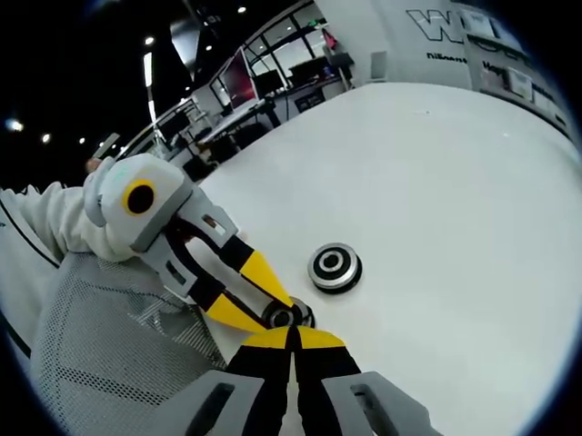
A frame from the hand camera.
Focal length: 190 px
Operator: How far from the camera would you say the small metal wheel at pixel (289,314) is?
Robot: 13.5 cm
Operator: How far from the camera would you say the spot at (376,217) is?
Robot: 18.3 cm
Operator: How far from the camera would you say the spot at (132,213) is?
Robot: 10.2 cm
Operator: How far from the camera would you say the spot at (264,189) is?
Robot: 31.6 cm
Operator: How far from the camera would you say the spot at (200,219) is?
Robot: 14.2 cm
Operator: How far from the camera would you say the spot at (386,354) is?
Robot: 10.3 cm
